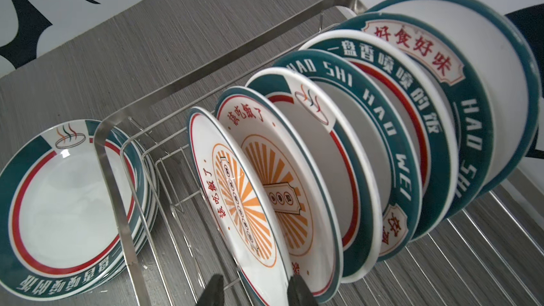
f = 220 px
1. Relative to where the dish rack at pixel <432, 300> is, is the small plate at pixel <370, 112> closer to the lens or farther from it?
closer
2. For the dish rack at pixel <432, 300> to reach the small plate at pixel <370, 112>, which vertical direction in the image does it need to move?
up
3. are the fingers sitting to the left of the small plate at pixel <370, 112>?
yes
